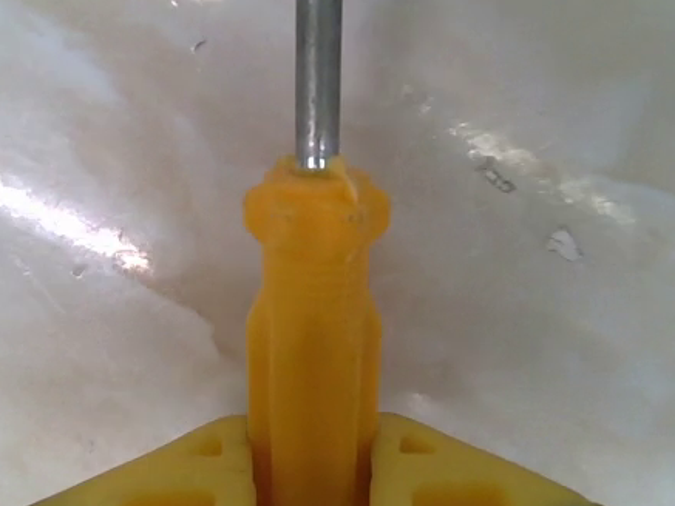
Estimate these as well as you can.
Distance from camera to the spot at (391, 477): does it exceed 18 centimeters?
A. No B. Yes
A.
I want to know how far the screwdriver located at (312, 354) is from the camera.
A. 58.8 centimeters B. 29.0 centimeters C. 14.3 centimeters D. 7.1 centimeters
D.
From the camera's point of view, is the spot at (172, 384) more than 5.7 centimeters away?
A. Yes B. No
A.
